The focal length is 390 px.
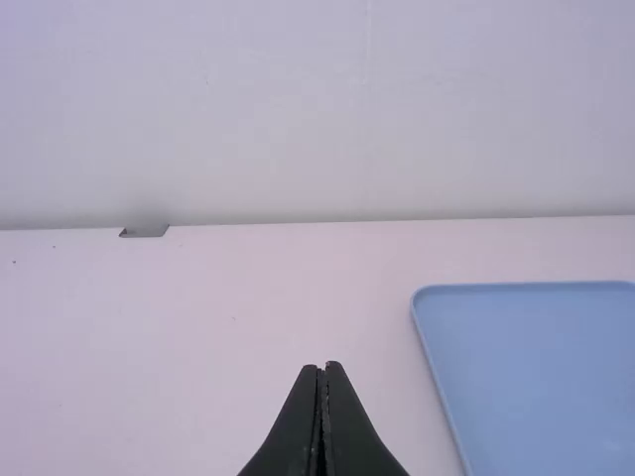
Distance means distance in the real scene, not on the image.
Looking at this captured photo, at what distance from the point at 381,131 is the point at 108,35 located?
36.7cm

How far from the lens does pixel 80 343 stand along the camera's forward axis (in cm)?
37.5

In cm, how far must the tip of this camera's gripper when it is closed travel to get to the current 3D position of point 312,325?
30.1

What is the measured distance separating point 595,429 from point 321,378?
1.015 ft

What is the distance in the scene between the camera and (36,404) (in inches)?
12.49

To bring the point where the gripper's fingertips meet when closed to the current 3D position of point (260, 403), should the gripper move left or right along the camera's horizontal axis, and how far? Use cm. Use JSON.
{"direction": "left", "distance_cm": 4.8}

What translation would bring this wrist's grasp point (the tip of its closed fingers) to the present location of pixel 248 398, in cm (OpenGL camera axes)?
(-5.9, -9.4, -22.6)

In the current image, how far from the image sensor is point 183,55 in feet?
1.600

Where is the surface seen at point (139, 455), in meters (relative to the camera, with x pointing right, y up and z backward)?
(-0.130, -0.155, -0.280)

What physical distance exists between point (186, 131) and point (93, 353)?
0.311m

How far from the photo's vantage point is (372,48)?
489 millimetres

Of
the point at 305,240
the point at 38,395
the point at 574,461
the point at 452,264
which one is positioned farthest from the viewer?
the point at 305,240

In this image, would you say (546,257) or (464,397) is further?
(546,257)

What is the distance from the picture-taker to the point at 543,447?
0.276 meters

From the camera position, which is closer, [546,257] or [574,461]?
[574,461]

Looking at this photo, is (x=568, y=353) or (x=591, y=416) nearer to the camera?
(x=591, y=416)

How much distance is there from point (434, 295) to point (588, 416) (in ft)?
0.552

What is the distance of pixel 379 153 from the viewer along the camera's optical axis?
555 millimetres

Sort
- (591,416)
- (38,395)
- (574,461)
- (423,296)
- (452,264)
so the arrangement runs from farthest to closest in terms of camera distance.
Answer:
(452,264) > (423,296) > (38,395) > (591,416) > (574,461)

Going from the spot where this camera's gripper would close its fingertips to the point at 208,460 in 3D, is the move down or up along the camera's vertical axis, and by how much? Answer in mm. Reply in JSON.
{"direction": "down", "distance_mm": 121}

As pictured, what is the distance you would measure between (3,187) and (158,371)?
438mm

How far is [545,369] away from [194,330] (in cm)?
32.5

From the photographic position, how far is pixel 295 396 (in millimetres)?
74

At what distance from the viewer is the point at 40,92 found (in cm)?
50.6

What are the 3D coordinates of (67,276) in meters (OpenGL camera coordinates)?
(-0.307, -0.041, -0.472)

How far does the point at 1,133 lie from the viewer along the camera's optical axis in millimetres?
530

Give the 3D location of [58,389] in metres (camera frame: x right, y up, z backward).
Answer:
(-0.223, -0.126, -0.329)
